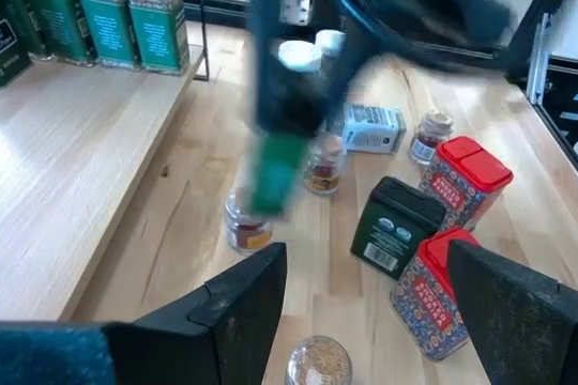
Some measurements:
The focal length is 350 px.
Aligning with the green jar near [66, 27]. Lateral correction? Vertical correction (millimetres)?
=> In the plane at right angles to the fingers, the tool must move to align with the green jar near [66, 27] by 277 millimetres to the left and 97 millimetres up.
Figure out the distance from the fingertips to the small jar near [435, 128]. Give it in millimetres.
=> From the end effector fingertips to the small jar near [435, 128] it is 324 millimetres.
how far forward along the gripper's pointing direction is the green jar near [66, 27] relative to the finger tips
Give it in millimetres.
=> Along where the gripper points, the separation between its tips and the green jar near [66, 27] is 284 millimetres.
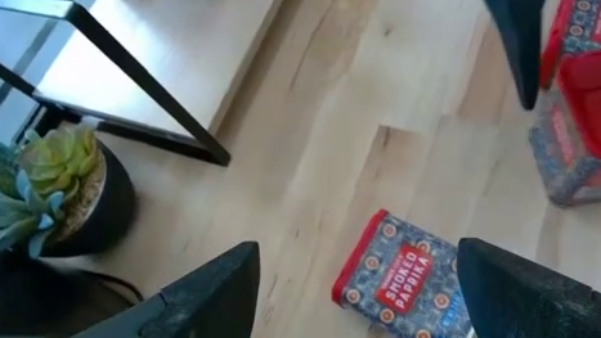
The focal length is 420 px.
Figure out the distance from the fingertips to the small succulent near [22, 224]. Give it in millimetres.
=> From the end effector fingertips to the small succulent near [22, 224] it is 254 millimetres.
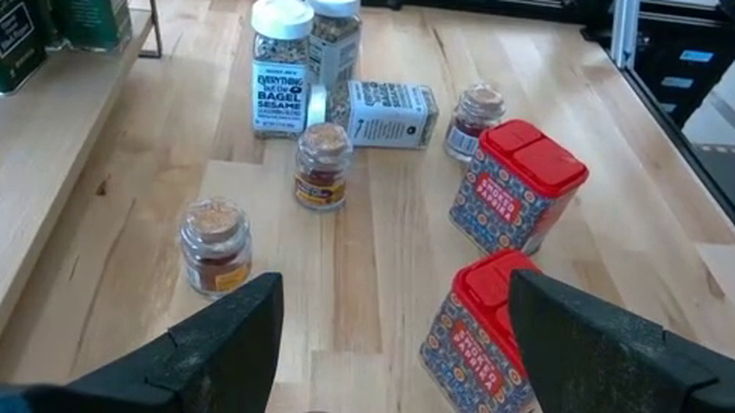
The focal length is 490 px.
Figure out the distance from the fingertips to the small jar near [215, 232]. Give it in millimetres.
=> From the end effector fingertips to the small jar near [215, 232] it is 181 millimetres.
